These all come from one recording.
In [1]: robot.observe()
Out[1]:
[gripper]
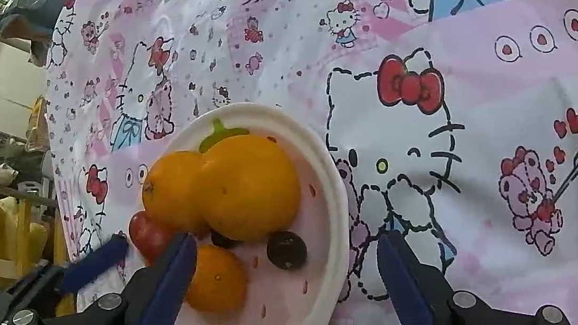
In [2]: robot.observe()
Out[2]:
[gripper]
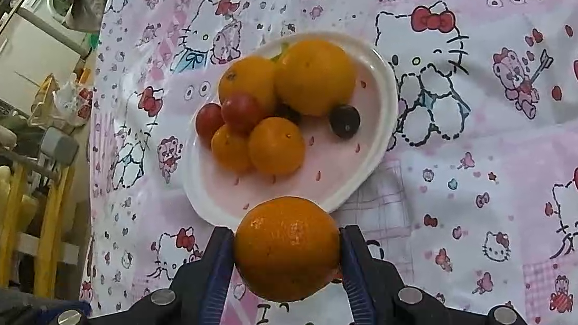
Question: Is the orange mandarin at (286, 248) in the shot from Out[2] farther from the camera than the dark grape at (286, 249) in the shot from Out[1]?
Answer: no

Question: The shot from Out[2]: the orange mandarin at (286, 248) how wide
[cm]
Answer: 4.0

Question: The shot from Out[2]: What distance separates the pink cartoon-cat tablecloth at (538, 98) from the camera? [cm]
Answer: 17.7

